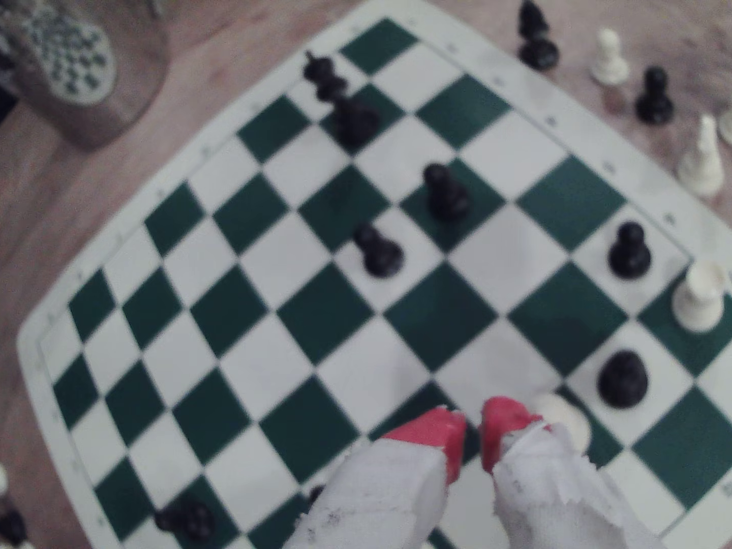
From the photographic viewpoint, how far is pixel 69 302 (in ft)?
1.078

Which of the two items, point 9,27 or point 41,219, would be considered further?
point 41,219

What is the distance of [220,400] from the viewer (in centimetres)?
27.1

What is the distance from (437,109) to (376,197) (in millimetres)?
53

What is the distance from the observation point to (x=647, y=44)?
0.264m

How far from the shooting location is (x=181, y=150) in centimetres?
33.7

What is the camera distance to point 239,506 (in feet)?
0.821

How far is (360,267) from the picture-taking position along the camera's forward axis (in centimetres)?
27.1

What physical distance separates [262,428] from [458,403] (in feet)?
0.281

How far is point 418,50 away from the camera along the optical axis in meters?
0.306

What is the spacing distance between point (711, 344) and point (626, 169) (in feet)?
0.277

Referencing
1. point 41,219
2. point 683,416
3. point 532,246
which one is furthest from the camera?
point 41,219

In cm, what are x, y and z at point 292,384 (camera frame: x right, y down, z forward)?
(-3.2, 4.6, 26.1)

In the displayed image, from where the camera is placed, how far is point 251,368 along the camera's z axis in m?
0.271

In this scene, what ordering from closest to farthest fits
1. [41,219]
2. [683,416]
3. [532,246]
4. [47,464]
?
[683,416] < [532,246] < [47,464] < [41,219]

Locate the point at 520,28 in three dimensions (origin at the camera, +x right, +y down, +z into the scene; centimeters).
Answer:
(7.1, -11.8, 27.0)

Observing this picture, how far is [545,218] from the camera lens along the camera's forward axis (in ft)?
0.821

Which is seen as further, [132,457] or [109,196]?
[109,196]

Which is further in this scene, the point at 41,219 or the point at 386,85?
the point at 41,219

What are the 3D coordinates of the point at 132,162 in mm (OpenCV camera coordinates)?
(-144, -68, 351)

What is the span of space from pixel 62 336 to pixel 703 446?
32.9cm

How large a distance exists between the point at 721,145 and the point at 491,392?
0.494 feet

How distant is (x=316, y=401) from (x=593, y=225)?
0.442ft
